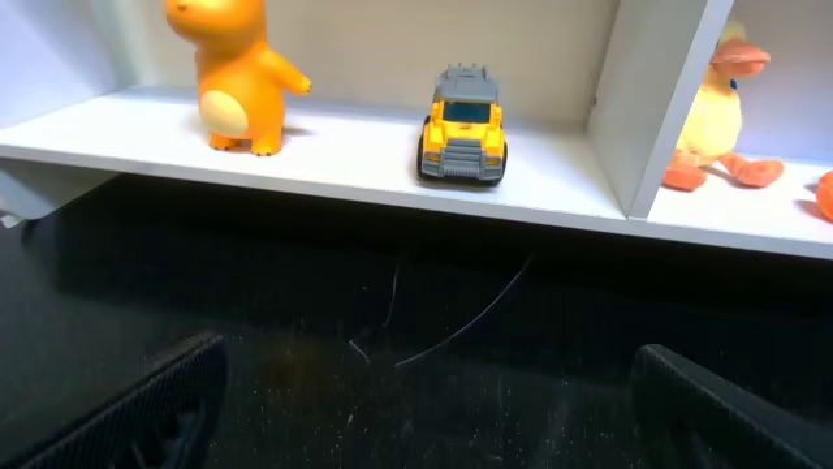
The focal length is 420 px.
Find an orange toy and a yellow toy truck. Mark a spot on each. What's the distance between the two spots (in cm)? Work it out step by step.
Orange toy: pixel (244, 73), depth: about 30.8 cm
Yellow toy truck: pixel (461, 151), depth: about 28.4 cm
Difference across the image: about 16.8 cm
Depth difference = 30.8 - 28.4 = 2.4 cm
Distance = sqrt(difference across the image^2 + depth difference^2) = sqrt(16.8^2 + 2.4^2) = 17.0 cm
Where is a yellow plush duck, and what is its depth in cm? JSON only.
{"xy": [707, 142], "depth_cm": 31.8}
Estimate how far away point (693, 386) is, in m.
0.078
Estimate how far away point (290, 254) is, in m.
0.387
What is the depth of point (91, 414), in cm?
6.3
